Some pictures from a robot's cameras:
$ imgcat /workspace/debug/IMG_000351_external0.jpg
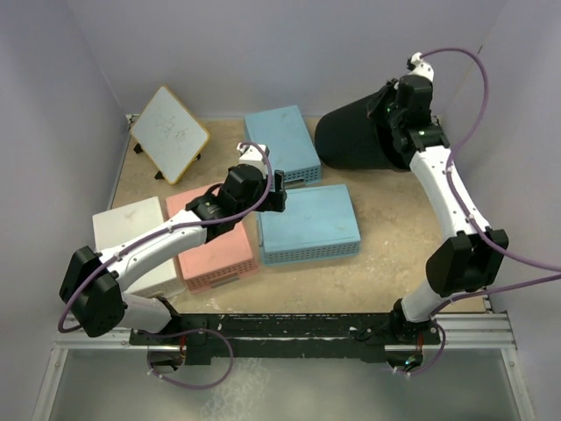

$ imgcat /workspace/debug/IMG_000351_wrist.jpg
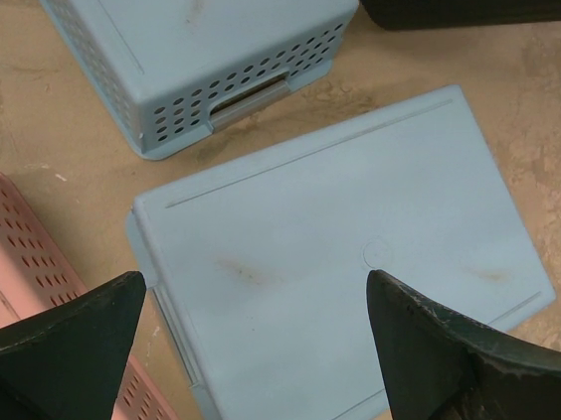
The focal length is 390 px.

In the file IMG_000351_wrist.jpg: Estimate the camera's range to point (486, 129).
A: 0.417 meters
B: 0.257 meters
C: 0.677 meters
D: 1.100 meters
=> A
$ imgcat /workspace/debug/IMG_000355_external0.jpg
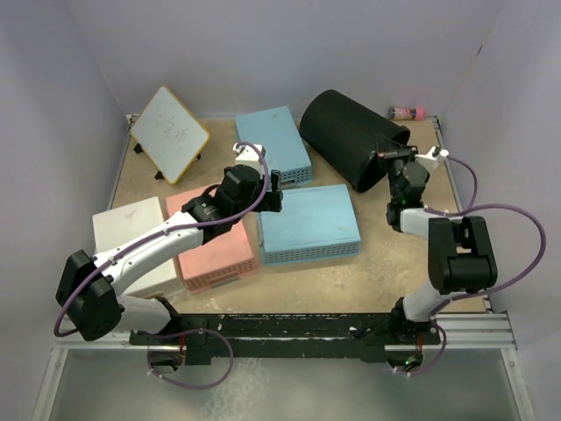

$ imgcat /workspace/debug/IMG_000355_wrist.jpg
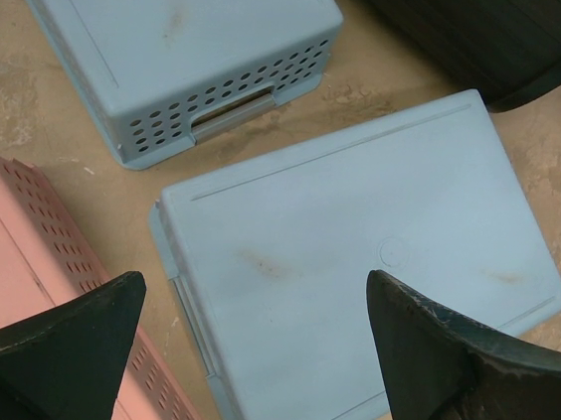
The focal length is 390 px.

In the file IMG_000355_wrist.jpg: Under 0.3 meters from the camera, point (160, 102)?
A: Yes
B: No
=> A
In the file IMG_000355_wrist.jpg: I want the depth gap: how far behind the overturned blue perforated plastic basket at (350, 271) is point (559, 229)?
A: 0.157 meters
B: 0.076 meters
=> A
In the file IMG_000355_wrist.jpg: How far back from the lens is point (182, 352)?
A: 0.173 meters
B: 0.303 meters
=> B
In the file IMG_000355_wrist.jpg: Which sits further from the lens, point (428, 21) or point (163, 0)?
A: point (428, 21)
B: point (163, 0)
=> A
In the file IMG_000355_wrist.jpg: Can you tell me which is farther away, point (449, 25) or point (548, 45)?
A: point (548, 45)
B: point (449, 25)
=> B
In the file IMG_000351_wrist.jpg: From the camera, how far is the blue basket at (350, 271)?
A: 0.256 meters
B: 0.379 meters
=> A
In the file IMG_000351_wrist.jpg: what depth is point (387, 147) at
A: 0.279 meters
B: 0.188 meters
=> A
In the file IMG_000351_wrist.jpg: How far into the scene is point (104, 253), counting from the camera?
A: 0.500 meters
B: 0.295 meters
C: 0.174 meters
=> B
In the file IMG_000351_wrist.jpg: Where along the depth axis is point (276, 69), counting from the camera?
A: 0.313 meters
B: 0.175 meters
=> A
